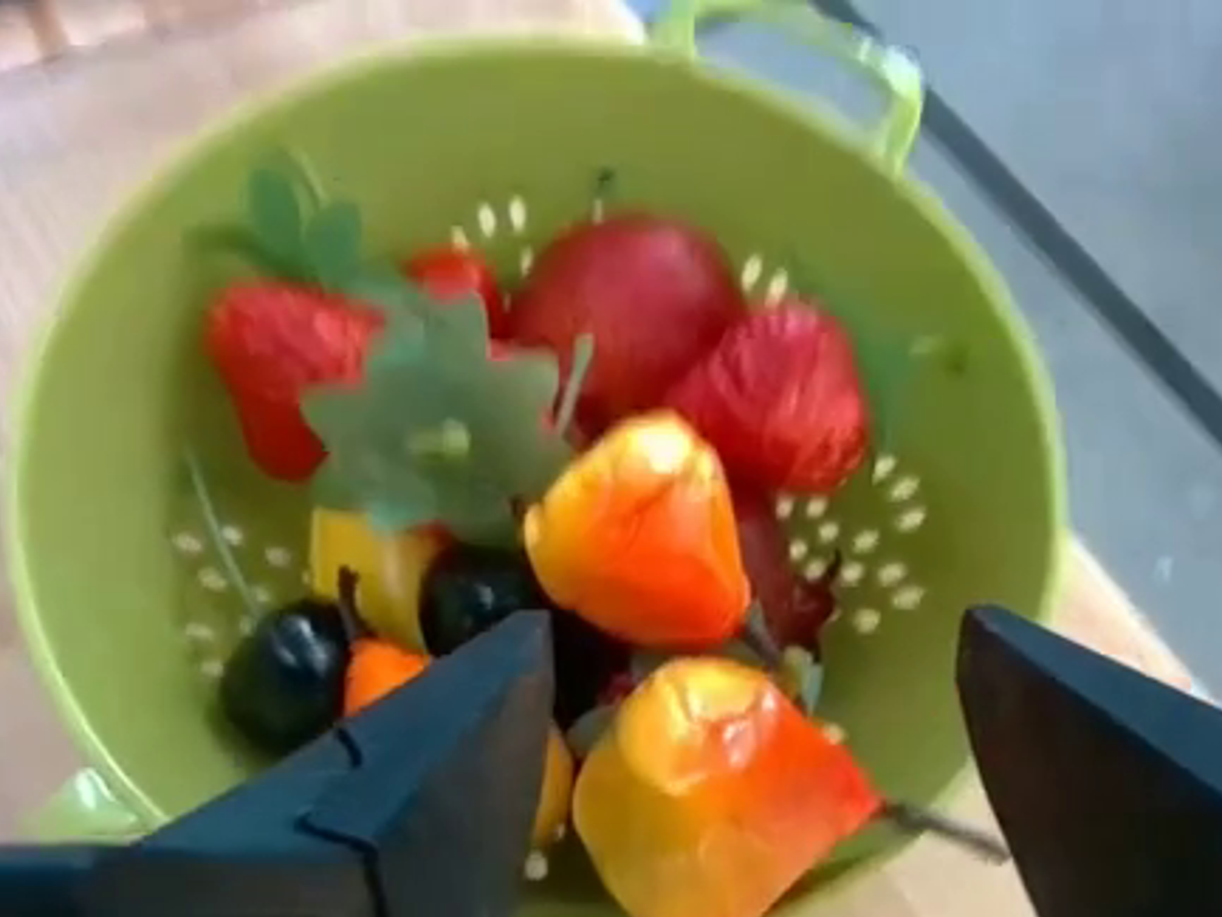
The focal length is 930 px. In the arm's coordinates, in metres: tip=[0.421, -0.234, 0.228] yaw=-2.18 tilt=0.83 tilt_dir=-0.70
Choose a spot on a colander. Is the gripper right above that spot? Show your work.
Colander: at (458, 131)
Spot straight below the gripper: (768, 676)
Error right in the image ≈ -0.051 m
Error up in the image ≈ 0.103 m
Image right, in the arm's axes = (cos(yaw), sin(yaw)) = (cos(-2.18), sin(-2.18)) = (-0.572, -0.820)
Image up, in the arm's axes = (-sin(yaw), cos(yaw)) = (0.820, -0.572)
Move = error right · image right + error up · image up = -0.051 · (-0.572, -0.820) + 0.103 · (0.820, -0.572) = (0.114, -0.017) m
Target = tip + move = (0.421, -0.234) + (0.114, -0.017) = (0.535, -0.251) m
Distance to move = √(0.114² + (-0.017)²) = 0.115 m
Lined up (within 0.02 m)? 0.115 ≥ 0.02, so no
